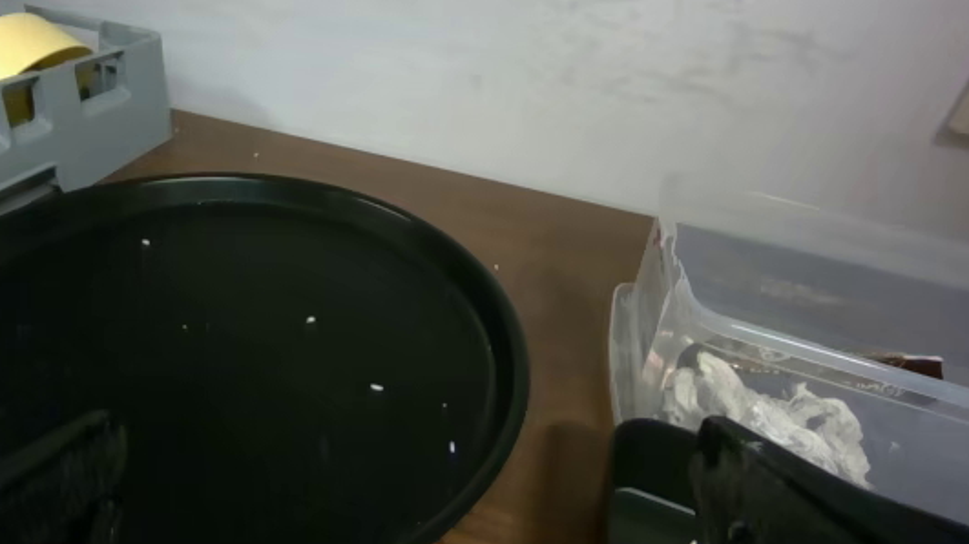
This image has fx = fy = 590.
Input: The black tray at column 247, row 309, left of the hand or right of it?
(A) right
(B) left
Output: (B)
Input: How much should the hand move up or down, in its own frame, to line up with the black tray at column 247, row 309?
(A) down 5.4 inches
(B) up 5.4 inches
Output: (A)
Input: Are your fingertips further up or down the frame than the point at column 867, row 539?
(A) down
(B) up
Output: (B)
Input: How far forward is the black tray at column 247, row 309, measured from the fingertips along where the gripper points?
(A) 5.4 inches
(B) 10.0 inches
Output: (B)
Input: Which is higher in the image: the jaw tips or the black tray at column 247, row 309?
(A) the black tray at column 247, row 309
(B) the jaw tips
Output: (A)
